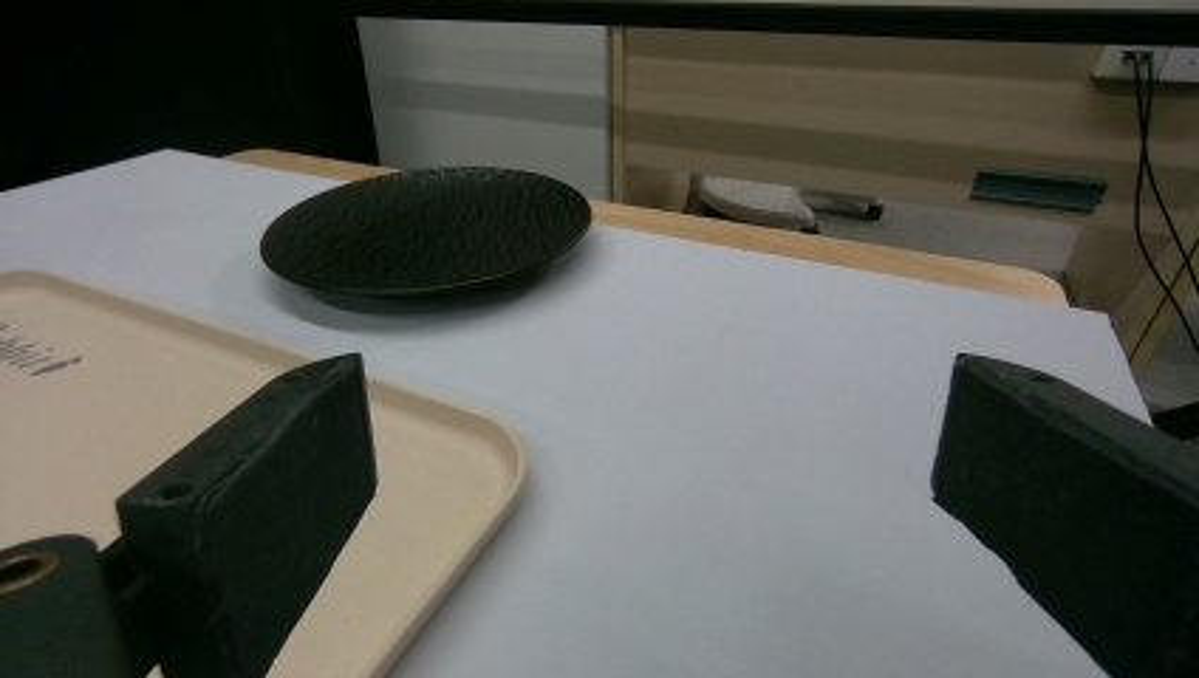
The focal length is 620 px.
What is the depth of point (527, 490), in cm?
23.0
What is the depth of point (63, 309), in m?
0.343
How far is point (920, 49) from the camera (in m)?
1.134
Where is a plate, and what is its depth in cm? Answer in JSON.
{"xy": [442, 230], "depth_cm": 41.8}
